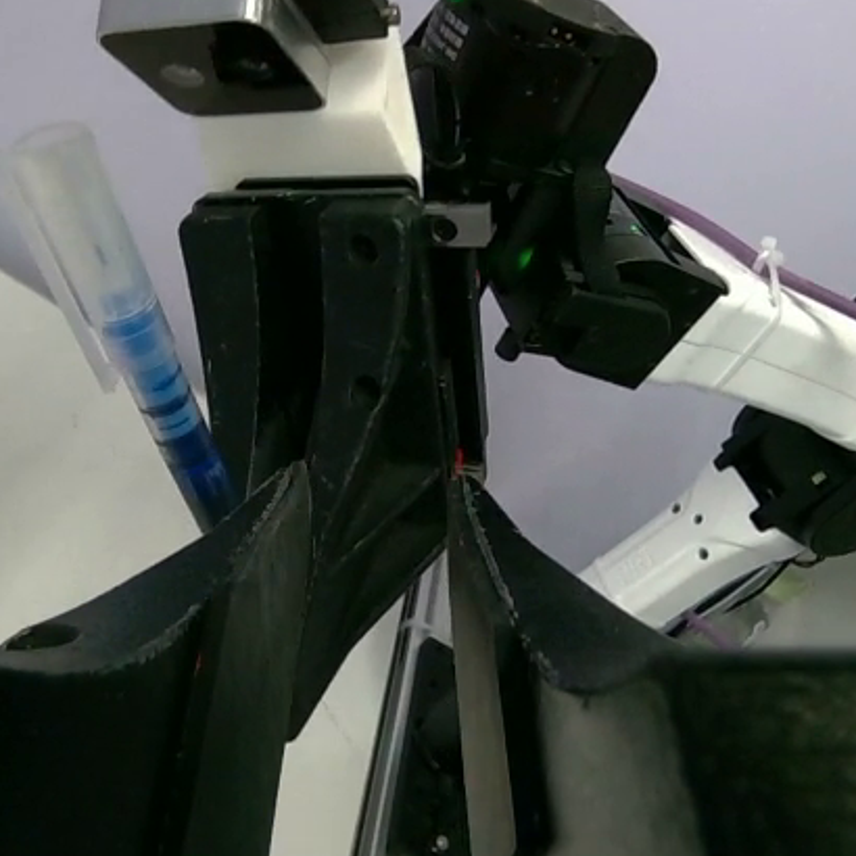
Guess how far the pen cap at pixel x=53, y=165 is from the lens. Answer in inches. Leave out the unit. 4.3
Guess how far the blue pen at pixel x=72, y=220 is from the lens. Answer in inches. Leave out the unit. 4.5
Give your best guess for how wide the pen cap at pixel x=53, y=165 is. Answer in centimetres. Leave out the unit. 1.1
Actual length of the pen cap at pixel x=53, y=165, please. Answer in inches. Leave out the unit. 1.1
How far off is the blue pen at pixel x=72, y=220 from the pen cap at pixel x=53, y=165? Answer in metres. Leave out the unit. 0.008
